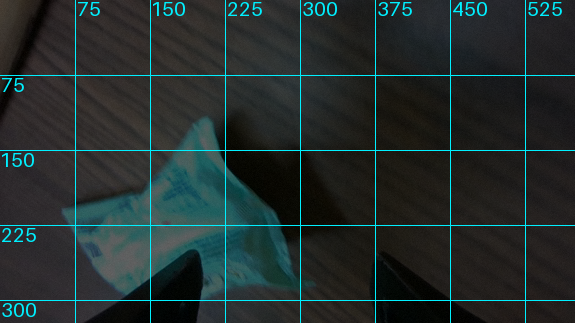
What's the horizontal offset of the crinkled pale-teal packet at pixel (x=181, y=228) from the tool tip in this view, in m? 0.047 left
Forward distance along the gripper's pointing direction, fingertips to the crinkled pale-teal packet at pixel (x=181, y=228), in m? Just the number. 0.035
